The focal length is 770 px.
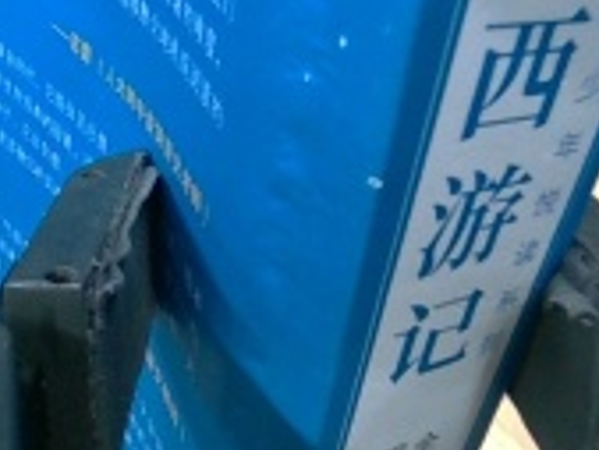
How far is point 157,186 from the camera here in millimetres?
88

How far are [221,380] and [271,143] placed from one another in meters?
0.031

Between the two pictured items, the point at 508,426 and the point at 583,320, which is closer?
the point at 583,320

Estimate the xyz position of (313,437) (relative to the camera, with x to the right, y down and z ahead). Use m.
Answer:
(0.001, 0.020, 0.075)

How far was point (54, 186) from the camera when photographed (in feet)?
0.394

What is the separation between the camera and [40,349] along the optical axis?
67mm

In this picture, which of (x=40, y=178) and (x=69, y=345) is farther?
(x=40, y=178)

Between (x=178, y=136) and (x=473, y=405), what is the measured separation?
42mm

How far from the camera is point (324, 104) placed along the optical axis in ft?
0.202

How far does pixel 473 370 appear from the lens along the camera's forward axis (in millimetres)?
79

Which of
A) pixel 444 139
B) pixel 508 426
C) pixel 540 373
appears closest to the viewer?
pixel 444 139

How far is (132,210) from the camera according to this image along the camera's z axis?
0.262ft

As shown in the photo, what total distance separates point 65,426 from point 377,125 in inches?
1.49

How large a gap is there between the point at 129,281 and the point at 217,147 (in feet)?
0.052

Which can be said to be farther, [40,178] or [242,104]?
[40,178]

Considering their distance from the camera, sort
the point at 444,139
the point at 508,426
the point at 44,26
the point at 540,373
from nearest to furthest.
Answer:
the point at 444,139 < the point at 540,373 < the point at 44,26 < the point at 508,426

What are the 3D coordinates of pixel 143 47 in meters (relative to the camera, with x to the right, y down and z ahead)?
(-0.017, -0.020, 0.084)

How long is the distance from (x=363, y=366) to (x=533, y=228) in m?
0.020

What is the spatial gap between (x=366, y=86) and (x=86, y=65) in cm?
5.2

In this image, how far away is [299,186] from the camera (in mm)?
67

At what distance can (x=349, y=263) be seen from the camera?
0.212ft

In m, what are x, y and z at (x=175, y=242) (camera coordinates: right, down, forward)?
(-0.014, 0.002, 0.087)

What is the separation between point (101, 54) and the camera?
9.3 centimetres
